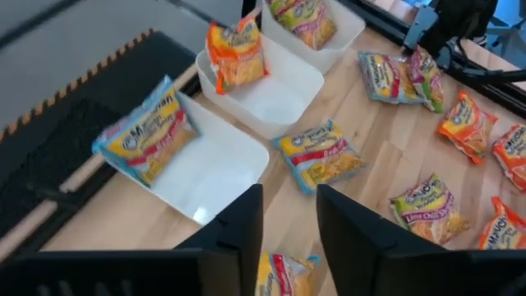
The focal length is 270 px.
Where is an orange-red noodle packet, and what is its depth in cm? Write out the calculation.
Pixel: (234, 49)
Edge pixels: (230, 28), (242, 84)
Apparent size = sqrt((242 - 230)^2 + (84 - 28)^2) = 57 px
True size ≈ 9.4 cm
Depth = focal length * true size / apparent size = 270 * 9.4 / 57 = 44.5 cm
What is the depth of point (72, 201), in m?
0.367
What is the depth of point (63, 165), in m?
0.665
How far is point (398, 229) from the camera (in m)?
0.068
